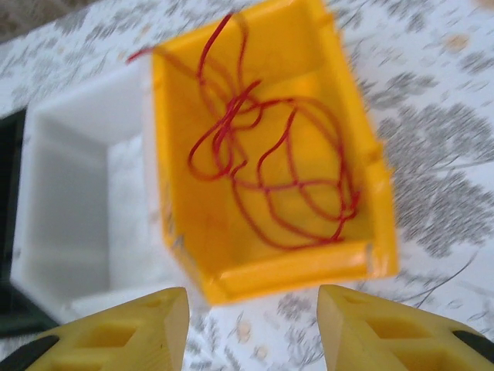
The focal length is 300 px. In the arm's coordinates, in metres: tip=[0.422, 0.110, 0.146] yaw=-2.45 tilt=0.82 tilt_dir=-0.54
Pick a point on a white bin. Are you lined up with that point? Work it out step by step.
White bin: at (91, 254)
Where the gripper would land, going straight down: (306, 293)
Error right in the image ≈ -0.176 m
Error up in the image ≈ 0.032 m
Image right, in the arm's axes = (cos(yaw), sin(yaw)) = (cos(-2.45), sin(-2.45)) = (-0.770, -0.638)
Image up, in the arm's axes = (-sin(yaw), cos(yaw)) = (0.638, -0.770)
Move = error right · image right + error up · image up = -0.176 · (-0.770, -0.638) + 0.032 · (0.638, -0.770) = (0.156, 0.088) m
Target = tip + move = (0.422, 0.110) + (0.156, 0.088) = (0.578, 0.198) m
Distance to move = √(0.156² + 0.088²) = 0.179 m
Lined up (within 0.02 m)? 0.179 ≥ 0.02, so no
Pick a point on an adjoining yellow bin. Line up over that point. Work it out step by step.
Adjoining yellow bin: at (294, 52)
Where the gripper would land, going straight down: (306, 293)
Error right in the image ≈ 0.005 m (measured in the arm's xy plane; from this camera angle, the point appears left of the landing spot)
Error up in the image ≈ 0.170 m
Image right, in the arm's axes = (cos(yaw), sin(yaw)) = (cos(-2.45), sin(-2.45)) = (-0.770, -0.638)
Image up, in the arm's axes = (-sin(yaw), cos(yaw)) = (0.638, -0.770)
Move = error right · image right + error up · image up = 0.005 · (-0.770, -0.638) + 0.170 · (0.638, -0.770) = (0.105, -0.134) m
Target = tip + move = (0.422, 0.110) + (0.105, -0.134) = (0.527, -0.024) m
Distance to move = √(0.105² + (-0.134)²) = 0.170 m
Lined up already (within 0.02 m)? 0.170 ≥ 0.02, so no
